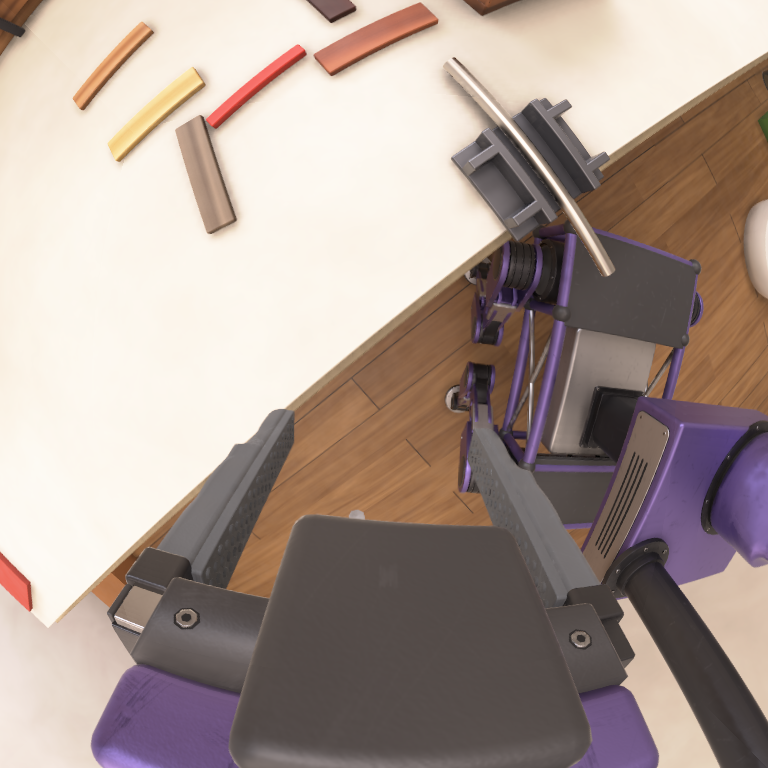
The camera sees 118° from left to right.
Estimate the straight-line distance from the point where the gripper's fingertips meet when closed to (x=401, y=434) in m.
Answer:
1.08

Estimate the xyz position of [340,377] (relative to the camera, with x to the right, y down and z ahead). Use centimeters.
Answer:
(-13.8, -2.1, 117.0)

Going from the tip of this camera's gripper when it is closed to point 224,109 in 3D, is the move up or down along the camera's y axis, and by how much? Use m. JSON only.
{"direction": "up", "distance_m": 0.314}

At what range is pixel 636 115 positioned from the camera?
0.29m

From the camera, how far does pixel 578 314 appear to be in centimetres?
55.7

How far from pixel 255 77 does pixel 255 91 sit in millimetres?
17

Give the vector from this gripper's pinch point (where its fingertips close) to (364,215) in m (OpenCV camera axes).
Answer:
(-0.019, -0.192, 0.178)

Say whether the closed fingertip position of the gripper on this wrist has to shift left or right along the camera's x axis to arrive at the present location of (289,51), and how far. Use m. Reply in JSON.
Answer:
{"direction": "left", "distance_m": 0.100}

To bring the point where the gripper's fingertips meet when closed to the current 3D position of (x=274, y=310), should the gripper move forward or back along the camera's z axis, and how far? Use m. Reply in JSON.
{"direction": "forward", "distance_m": 0.207}

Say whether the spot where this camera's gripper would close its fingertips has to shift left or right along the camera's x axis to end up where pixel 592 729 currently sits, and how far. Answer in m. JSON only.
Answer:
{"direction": "right", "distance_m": 0.030}

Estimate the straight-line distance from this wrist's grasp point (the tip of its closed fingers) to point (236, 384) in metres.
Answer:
0.29

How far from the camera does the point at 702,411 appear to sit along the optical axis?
1.000ft

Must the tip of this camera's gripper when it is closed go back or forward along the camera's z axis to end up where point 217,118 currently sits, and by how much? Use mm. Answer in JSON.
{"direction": "forward", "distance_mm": 129}

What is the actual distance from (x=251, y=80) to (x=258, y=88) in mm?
13

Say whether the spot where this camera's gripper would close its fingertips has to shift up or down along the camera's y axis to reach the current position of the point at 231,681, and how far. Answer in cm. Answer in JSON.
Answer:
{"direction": "down", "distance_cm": 1.9}

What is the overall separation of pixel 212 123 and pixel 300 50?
123 millimetres

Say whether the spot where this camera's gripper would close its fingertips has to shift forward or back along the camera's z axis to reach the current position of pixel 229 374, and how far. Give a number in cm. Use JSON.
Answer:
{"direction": "forward", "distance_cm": 22.9}

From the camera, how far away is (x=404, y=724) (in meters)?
0.02

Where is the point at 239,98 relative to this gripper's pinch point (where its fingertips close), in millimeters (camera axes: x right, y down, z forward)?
(-152, -324, 122)

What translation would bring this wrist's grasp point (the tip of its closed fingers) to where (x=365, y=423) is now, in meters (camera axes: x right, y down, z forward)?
(-0.061, 0.106, 1.052)
